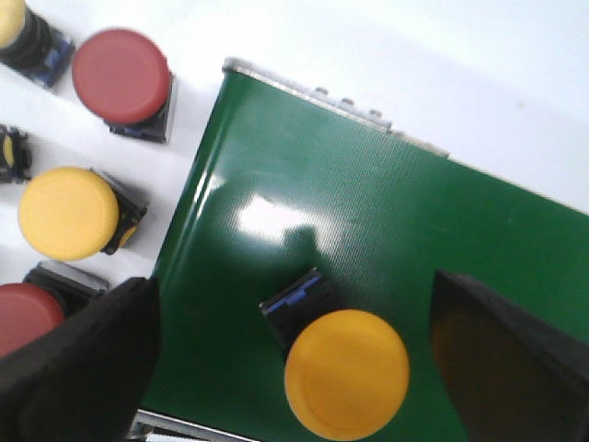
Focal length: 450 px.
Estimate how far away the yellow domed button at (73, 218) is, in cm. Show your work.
Physical span ≈ 3.9 cm
Opposite edges: (49, 257), (102, 176)
Span in the image = sqrt((102 - 49)^2 + (257 - 176)^2) = 97 px
Depth = focal length * physical span / span in the image = 450 * 3.9 / 97 = 18.1 cm
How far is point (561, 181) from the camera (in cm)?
30.4
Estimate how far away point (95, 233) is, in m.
0.187
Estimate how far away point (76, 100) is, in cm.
25.4
